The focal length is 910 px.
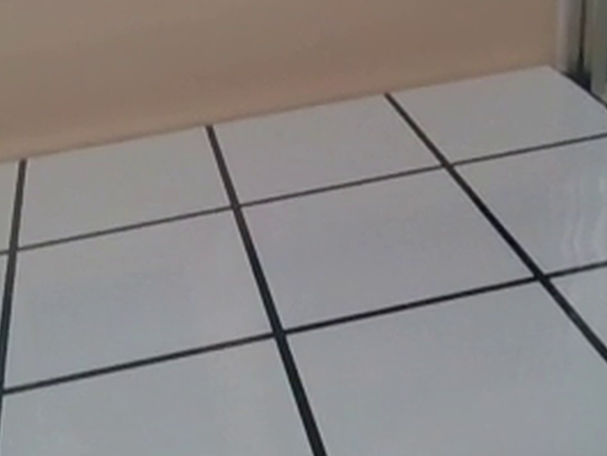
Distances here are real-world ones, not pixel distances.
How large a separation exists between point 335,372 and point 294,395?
1.7cm

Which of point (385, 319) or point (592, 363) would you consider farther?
point (385, 319)

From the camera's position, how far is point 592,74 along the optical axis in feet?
1.79

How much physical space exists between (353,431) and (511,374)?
0.183 feet

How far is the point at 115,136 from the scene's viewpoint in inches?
20.61

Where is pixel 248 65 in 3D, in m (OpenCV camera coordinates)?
(-0.032, -0.094, 0.525)

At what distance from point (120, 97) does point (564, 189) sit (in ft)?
0.84

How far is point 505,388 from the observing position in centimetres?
28.5

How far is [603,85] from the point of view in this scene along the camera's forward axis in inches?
21.33

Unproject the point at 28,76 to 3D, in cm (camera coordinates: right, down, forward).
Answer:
(-15.2, -8.4, 50.0)

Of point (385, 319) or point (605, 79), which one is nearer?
point (385, 319)

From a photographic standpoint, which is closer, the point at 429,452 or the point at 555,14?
the point at 429,452

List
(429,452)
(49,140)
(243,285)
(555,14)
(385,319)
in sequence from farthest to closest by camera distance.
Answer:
(555,14), (49,140), (243,285), (385,319), (429,452)

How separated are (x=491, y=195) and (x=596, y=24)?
0.20 m

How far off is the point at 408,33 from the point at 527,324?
10.61 inches

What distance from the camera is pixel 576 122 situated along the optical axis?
0.45 meters

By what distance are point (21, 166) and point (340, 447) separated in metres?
0.27

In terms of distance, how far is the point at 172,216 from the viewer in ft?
1.33

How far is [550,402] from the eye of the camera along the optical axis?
0.912 ft

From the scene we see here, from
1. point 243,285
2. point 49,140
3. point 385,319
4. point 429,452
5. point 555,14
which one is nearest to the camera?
point 429,452

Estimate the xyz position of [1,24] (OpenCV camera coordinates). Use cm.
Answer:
(-16.3, -10.9, 48.6)

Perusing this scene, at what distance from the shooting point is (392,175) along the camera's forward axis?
42.0 cm

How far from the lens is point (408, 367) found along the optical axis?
0.980ft
